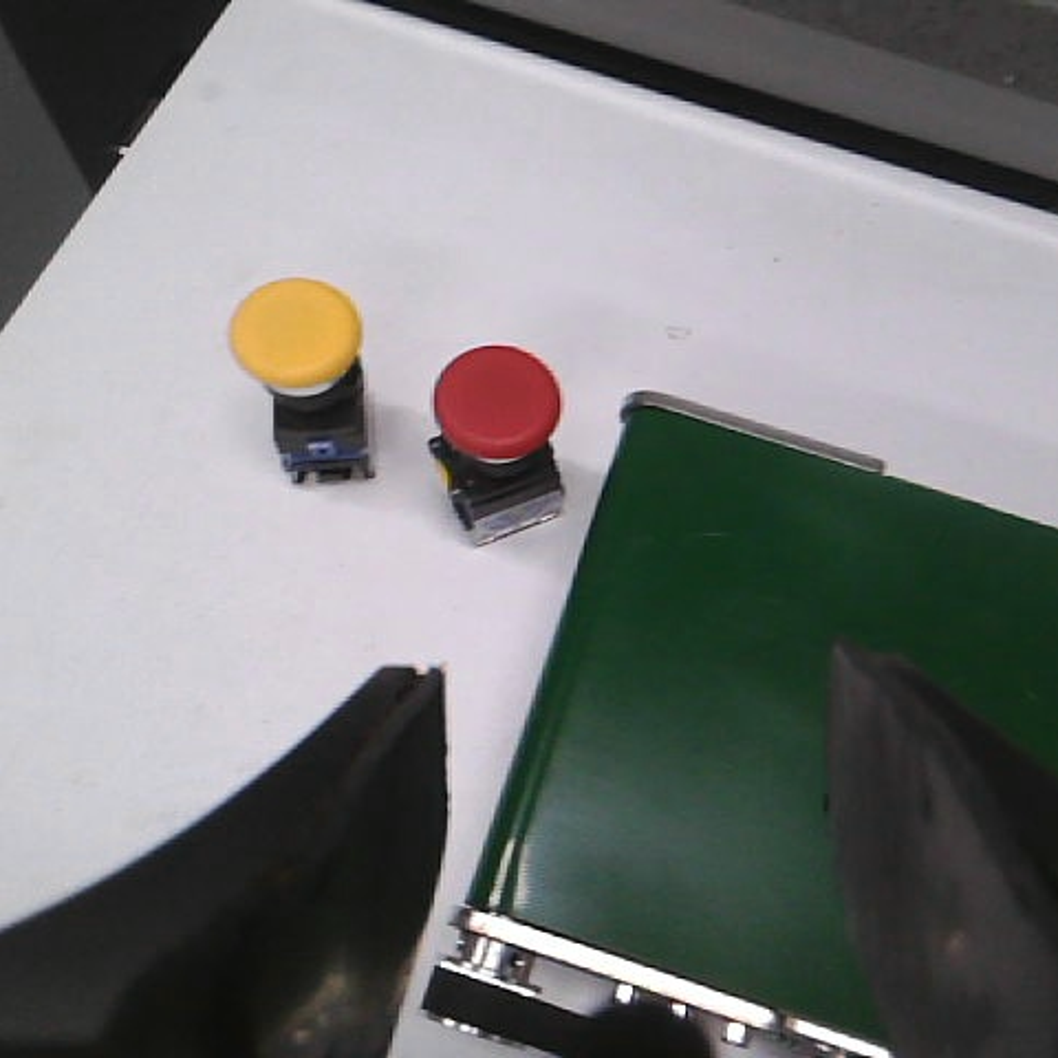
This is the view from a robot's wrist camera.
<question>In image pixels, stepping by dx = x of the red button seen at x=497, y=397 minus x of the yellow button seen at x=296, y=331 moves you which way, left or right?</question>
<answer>right</answer>
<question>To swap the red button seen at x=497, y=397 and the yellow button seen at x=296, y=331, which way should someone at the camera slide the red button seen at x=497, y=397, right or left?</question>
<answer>left</answer>
